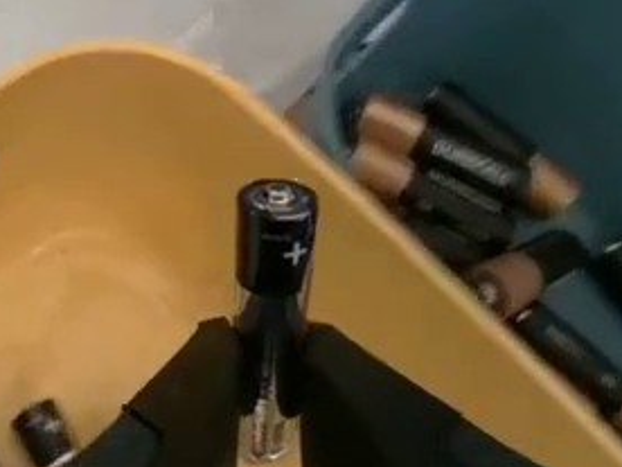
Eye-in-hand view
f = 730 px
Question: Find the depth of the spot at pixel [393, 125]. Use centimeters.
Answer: 20.1 cm

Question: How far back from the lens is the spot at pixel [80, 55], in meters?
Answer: 0.118 m

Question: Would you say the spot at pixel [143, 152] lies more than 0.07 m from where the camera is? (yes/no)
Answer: yes

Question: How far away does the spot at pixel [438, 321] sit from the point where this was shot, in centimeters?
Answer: 13.6 cm

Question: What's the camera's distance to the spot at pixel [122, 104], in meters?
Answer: 0.132 m

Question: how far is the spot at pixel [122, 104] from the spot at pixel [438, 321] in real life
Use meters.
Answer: 0.069 m

